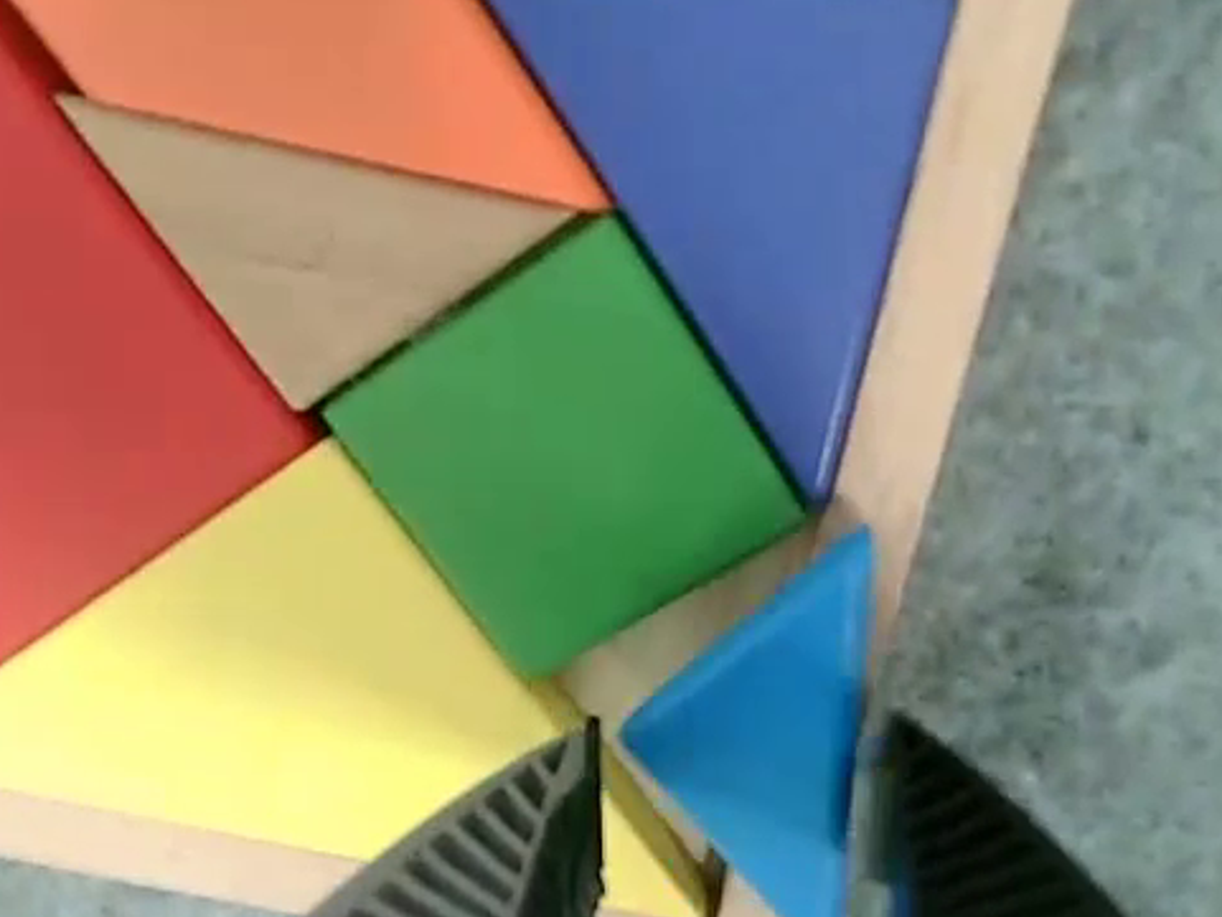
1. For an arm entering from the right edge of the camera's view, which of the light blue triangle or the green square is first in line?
the light blue triangle
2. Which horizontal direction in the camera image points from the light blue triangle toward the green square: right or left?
left
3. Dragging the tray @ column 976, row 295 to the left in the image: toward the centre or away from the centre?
toward the centre
